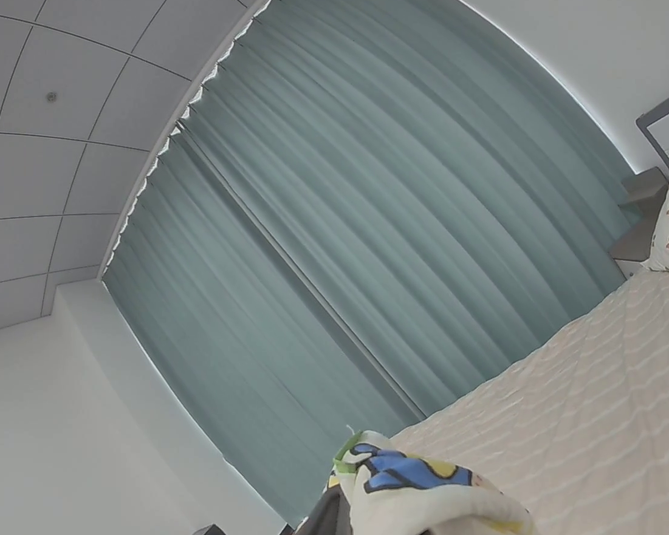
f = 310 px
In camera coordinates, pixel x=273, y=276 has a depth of one hundred ninety-two centimetres.
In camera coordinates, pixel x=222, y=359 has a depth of two hundred sixteen centimetres.
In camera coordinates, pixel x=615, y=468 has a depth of thirty-eight centimetres.
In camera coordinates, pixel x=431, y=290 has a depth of one hundred fifty-seven centimetres.
